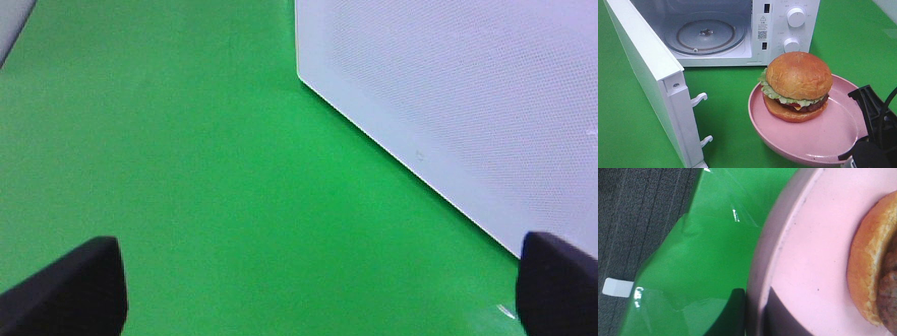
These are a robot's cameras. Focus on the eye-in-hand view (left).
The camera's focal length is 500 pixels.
Going 20 cm along the direction the fingers point: short of the green cloth at [184, 172] still? (yes/no) Answer: yes
Left or right: which way must the jaws travel to line up with the green cloth at [184, 172]? Answer: left
